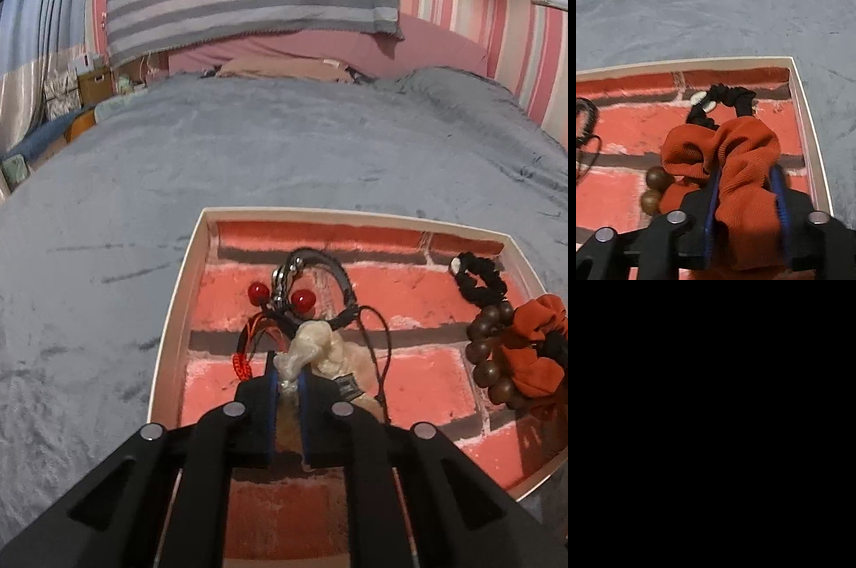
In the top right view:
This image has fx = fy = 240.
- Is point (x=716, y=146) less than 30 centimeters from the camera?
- Yes.
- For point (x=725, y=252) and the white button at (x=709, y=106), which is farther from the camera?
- It's the white button at (x=709, y=106).
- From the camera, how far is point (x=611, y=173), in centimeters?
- About 19.8 centimeters.
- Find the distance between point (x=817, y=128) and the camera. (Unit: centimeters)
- Roughly 20.2 centimeters.
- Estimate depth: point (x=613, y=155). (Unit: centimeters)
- Point (x=613, y=155) sits about 21.1 centimeters away.
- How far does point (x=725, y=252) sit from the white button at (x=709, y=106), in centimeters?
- About 15.8 centimeters.
